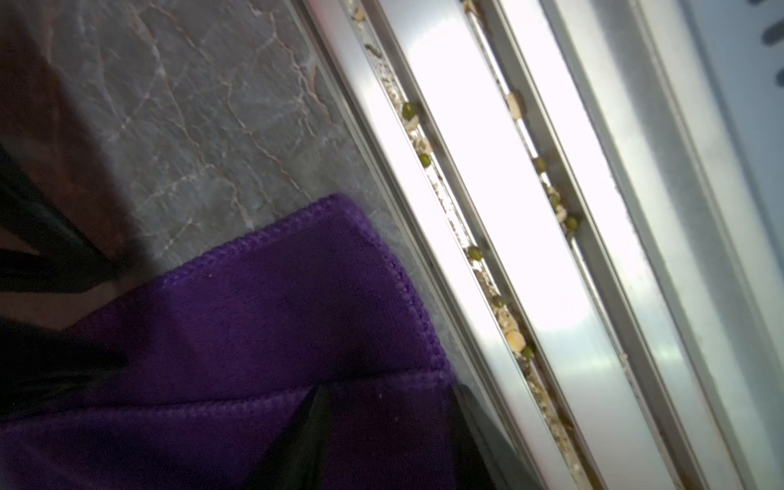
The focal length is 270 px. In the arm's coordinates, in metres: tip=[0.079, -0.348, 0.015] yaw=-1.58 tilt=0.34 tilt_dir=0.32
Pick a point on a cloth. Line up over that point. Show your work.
Cloth: pixel (295, 310)
Spot straight below the gripper: (389, 398)
Gap right in the image ≈ -0.033 m
Gap up in the image ≈ 0.028 m
Image right, in the arm's axes = (cos(yaw), sin(yaw)) = (cos(-1.58), sin(-1.58)) = (-0.009, -1.000)
Image up, in the arm's axes = (-sin(yaw), cos(yaw)) = (1.000, -0.009)
Move = gap right × image right + gap up × image up = -0.033 × (-0.009, -1.000) + 0.028 × (1.000, -0.009) = (0.028, 0.033) m
Target = tip + move = (0.079, -0.348) + (0.028, 0.033) = (0.107, -0.315) m
Length of the move = √(0.028² + 0.033²) = 0.043 m
Lined up already (within 0.02 m)? 0.043 ≥ 0.02, so no
